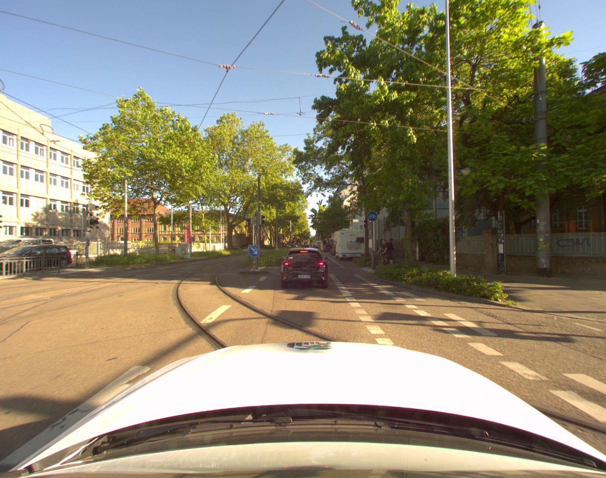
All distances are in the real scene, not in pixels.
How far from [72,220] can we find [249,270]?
56.4 meters

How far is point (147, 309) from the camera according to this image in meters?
6.53

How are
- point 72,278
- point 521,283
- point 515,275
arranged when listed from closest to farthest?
point 521,283 → point 515,275 → point 72,278

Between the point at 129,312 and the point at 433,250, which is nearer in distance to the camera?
the point at 129,312

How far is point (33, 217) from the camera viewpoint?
152 ft

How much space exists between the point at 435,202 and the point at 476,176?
83.5 ft

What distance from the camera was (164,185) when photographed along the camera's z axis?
2720cm

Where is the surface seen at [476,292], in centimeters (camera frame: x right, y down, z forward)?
(493, 149, 764)

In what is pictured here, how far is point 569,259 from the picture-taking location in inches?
419

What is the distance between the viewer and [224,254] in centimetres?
3618

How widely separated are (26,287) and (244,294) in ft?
31.0

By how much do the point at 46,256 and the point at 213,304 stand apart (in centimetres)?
1578

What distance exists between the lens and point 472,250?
14218 millimetres

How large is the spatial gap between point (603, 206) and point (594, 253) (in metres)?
22.5

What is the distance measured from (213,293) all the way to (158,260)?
55.4 feet

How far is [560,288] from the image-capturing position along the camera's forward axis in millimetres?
8579

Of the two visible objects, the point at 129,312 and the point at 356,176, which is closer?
the point at 129,312

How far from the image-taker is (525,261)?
11.7 m

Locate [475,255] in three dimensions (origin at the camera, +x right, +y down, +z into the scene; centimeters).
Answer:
(895, 84, 1395)

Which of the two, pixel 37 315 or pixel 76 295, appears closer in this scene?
pixel 37 315

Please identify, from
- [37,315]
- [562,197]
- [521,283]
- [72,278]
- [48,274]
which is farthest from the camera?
[562,197]

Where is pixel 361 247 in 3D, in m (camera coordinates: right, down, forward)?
(5.22, 0.76, 24.20)

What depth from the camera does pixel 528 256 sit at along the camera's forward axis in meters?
11.6
